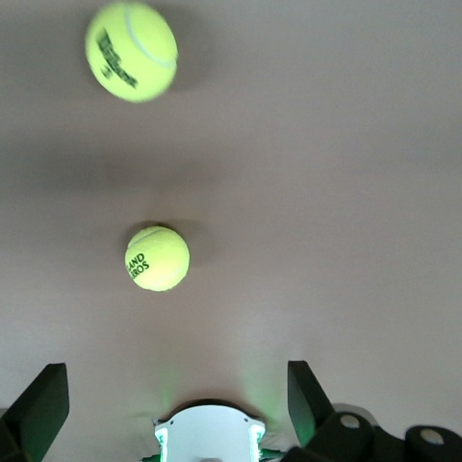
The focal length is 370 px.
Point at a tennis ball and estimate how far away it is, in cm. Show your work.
Location: (130, 45)
Edges: (86, 51), (177, 51)
Span in the image = 177 - 86 = 91 px
Actual span ≈ 6.7 cm
Distance = focal length * actual span / span in the image = 370 * 6.7 / 91 = 27.2 cm
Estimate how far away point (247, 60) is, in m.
0.32
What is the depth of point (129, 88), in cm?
27.6
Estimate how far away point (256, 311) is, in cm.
48.9
